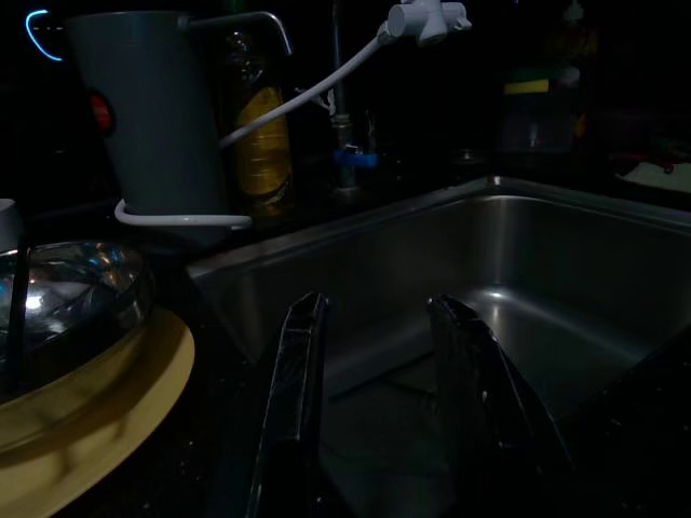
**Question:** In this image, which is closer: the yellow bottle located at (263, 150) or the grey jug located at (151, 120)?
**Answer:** The grey jug

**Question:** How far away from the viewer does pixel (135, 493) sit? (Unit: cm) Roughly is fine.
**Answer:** 21cm

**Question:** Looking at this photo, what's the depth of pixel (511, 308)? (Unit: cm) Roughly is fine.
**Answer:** 71cm

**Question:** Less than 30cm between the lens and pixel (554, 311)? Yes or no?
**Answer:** No

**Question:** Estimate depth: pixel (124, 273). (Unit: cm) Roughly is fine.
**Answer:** 29cm

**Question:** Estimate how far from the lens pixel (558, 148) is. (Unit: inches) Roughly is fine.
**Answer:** 32in

